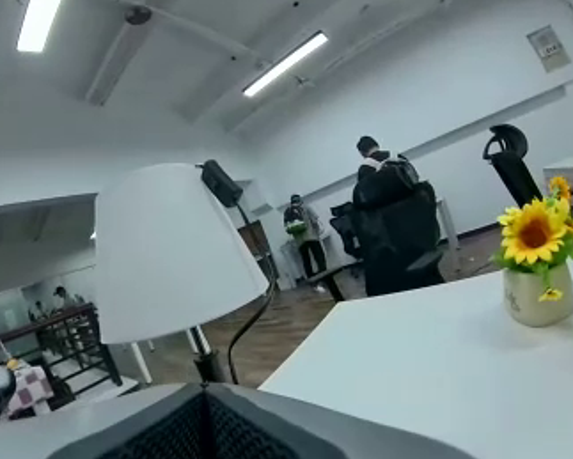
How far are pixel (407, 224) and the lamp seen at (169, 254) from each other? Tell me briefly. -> Around 1.36 meters, point to point.
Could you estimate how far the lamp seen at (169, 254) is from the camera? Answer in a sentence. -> Its depth is about 0.23 meters.
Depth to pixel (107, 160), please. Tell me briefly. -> Maybe 2.70 meters.
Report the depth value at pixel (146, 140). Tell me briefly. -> Roughly 3.19 meters.
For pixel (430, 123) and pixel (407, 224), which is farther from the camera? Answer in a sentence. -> The farther one is pixel (430, 123).
